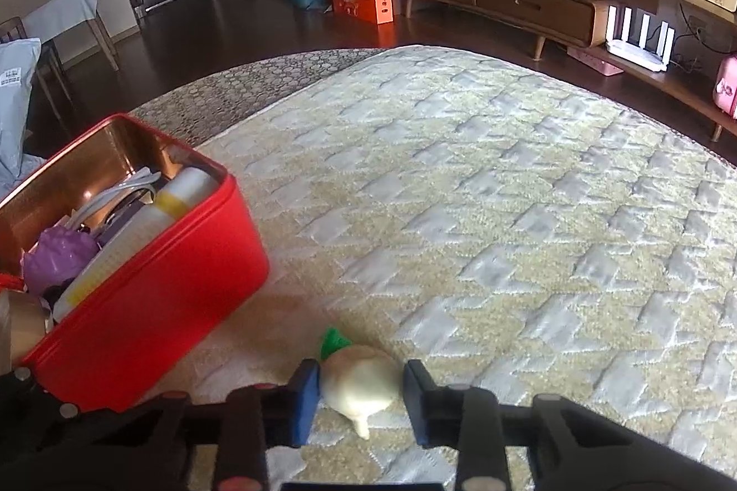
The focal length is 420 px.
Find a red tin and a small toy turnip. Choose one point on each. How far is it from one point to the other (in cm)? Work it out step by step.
Red tin: pixel (150, 305), depth ≈ 16.2 cm
Small toy turnip: pixel (359, 385), depth ≈ 13.4 cm
Gap across the image ≈ 9.3 cm
Depth gap = 16.2 − 13.4 = 2.8 cm
Straight-line distance = √(gap across the image² + depth gap²) = √(9.3² + 2.8²) = 9.7 cm
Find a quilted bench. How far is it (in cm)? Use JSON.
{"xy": [539, 226], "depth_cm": 21.7}
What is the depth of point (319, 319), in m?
0.196
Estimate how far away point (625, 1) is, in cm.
102.8
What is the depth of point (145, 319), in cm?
16.3
